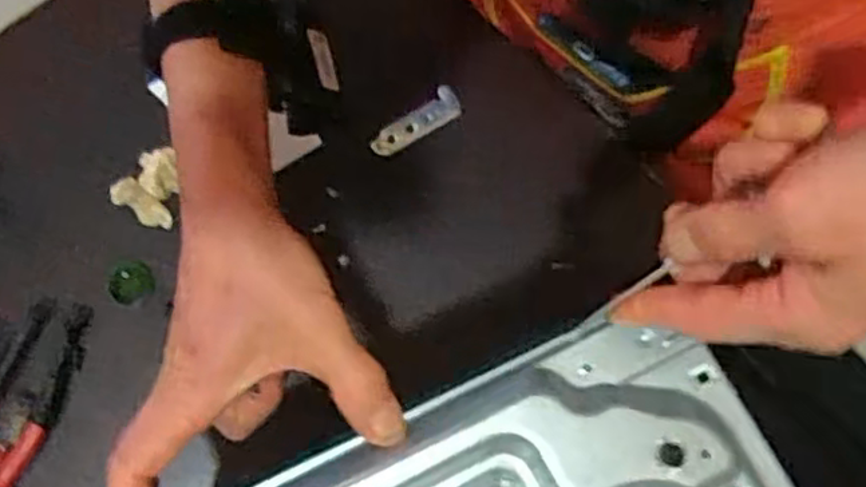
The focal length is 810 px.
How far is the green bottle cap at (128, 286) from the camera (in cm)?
59.8
